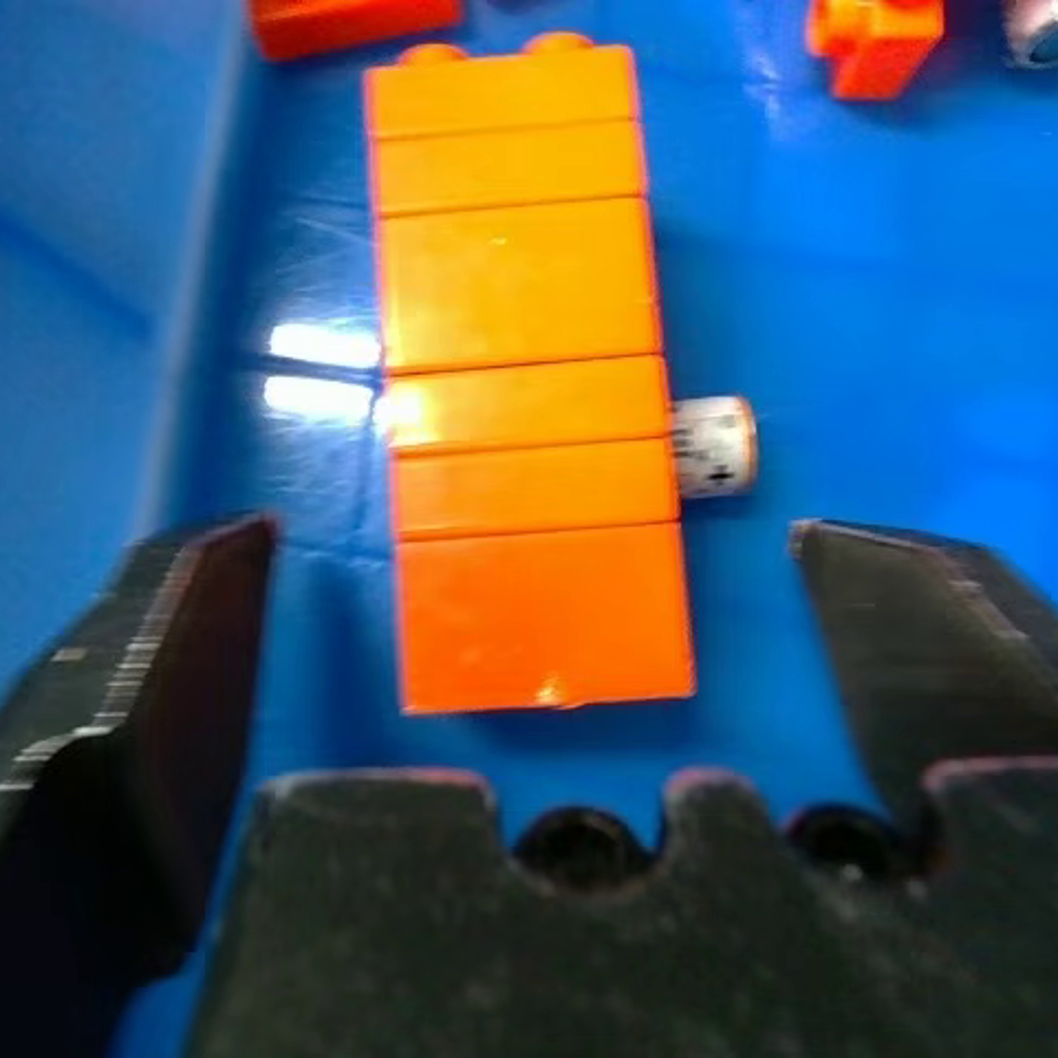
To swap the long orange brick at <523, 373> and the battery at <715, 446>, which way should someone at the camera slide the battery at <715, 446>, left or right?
left
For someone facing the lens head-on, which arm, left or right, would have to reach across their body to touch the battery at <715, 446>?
right
